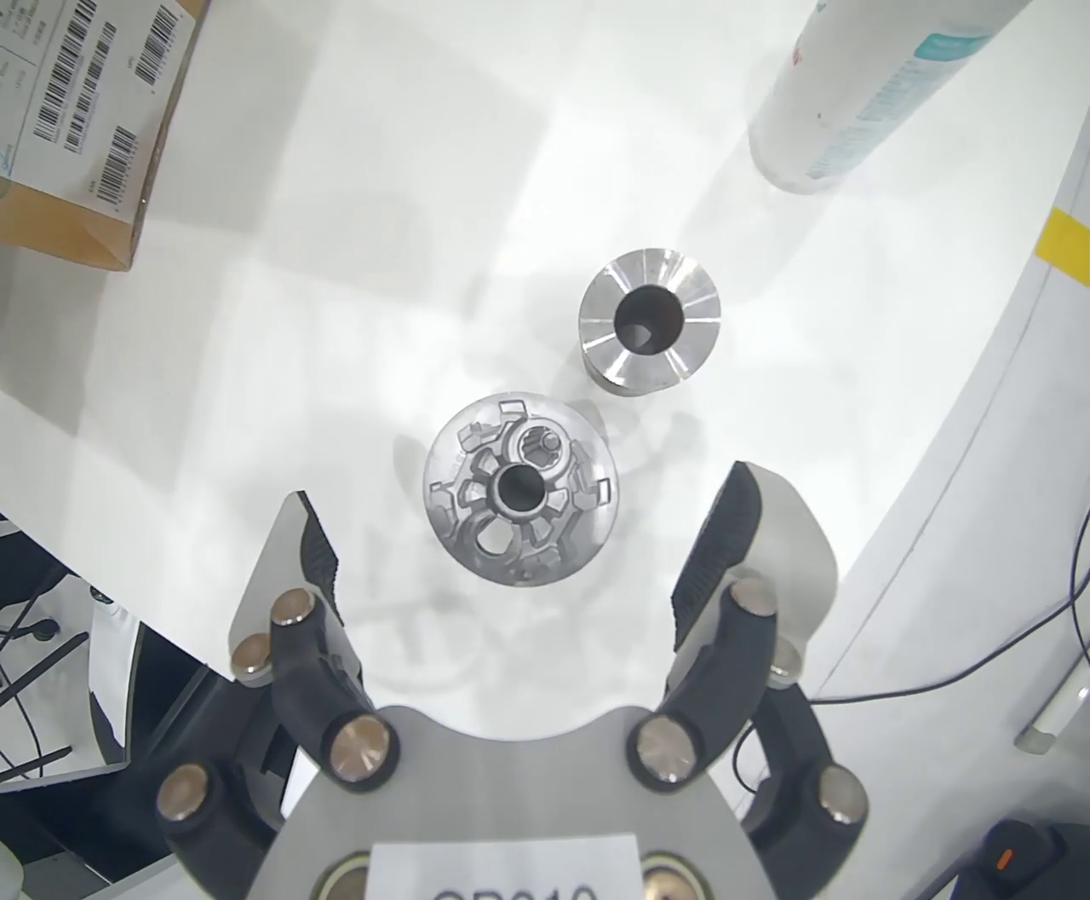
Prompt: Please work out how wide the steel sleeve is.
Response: The physical width of the steel sleeve comes out to 3.8 cm.

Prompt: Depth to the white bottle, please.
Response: By my estimate, the white bottle is 9.1 cm from the camera.

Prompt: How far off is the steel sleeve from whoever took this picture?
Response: The range from the camera to the steel sleeve is 10.7 cm.

